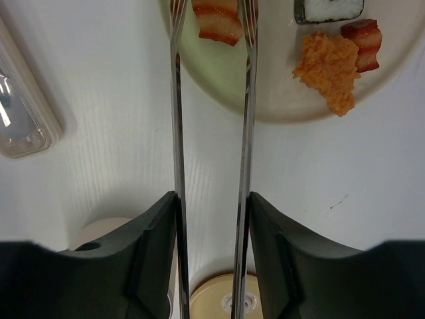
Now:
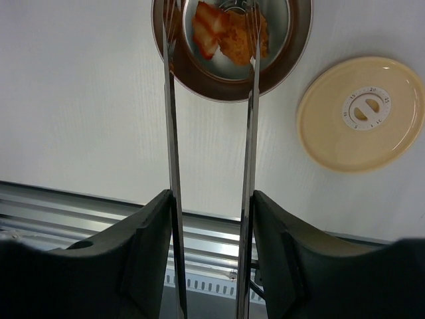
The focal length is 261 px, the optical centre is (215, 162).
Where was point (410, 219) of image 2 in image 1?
out of view
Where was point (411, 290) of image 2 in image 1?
on the gripper
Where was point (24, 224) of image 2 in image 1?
out of view
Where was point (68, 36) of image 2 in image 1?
out of view
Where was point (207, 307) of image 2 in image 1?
out of view
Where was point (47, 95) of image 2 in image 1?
out of view
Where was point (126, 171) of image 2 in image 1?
out of view
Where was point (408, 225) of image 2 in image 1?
out of view
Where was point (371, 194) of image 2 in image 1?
out of view
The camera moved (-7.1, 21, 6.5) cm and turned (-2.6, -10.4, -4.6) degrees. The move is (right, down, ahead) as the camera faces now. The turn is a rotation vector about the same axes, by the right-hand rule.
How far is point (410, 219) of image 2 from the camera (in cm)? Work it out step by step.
Same point in image 1: out of view, so can't triangulate
Estimated depth ≈ 30.0 cm
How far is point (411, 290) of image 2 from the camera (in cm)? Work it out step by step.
Same point in image 1: it moves with the camera, so can't triangulate
Estimated depth ≈ 3.4 cm
